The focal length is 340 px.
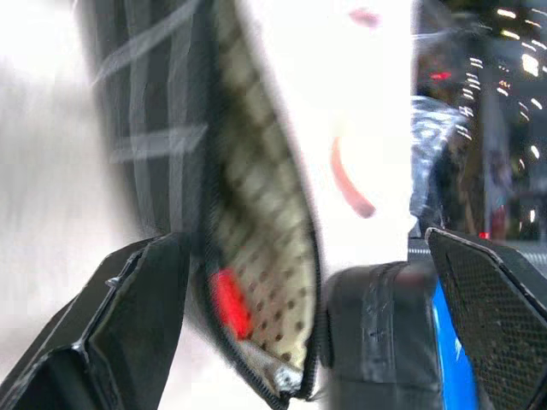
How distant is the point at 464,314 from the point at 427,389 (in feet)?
0.870

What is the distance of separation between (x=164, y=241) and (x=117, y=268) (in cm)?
1.7

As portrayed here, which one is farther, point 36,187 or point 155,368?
point 36,187

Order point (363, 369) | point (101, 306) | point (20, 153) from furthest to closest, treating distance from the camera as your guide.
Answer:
point (363, 369) → point (20, 153) → point (101, 306)

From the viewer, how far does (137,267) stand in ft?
0.229

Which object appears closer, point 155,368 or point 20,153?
point 155,368

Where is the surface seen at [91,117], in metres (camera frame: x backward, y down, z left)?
(-0.191, -0.051, 0.103)

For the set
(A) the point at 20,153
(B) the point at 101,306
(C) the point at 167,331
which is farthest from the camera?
(A) the point at 20,153

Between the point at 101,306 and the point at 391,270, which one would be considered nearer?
the point at 101,306

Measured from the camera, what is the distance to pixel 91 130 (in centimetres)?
19.1

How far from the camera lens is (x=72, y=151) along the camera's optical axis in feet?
0.601

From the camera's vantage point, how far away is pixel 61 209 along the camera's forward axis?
177mm

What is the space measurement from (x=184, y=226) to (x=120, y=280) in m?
0.038

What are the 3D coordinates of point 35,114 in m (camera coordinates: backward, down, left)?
(-0.171, -0.047, 0.121)

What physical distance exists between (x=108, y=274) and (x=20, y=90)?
0.500ft

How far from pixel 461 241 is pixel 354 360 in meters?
0.296

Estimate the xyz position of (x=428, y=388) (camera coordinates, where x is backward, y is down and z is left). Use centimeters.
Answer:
(-29.5, 16.1, -14.0)

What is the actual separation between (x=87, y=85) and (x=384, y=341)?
32.1cm

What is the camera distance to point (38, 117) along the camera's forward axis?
0.172 m

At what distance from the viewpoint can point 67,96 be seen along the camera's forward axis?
18.2 centimetres

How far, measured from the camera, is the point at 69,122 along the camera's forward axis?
183mm

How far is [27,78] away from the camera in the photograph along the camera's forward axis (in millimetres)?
169

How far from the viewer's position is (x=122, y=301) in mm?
63
